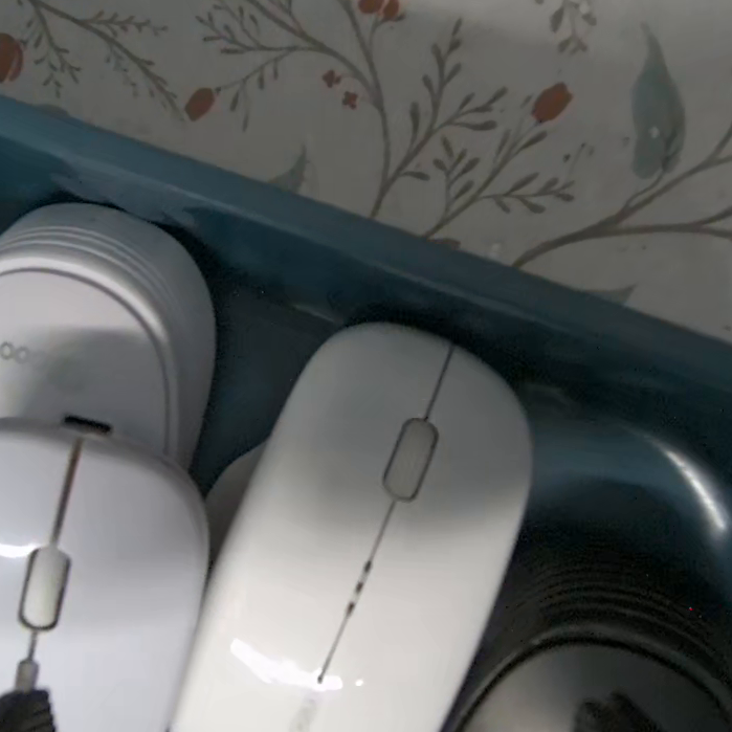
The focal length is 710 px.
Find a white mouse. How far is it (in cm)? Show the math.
Position in the image: (375, 523)
Edges: (227, 534), (482, 631)
Size in pixels = sqrt((482 - 227)^2 + (631 - 534)^2) = 273 px
True size ≈ 5.1 cm
Depth = focal length * true size / size in pixels = 710 * 5.1 / 273 = 13.3 cm
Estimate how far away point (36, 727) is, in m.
0.092
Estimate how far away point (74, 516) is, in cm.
12.5
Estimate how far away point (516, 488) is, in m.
0.133
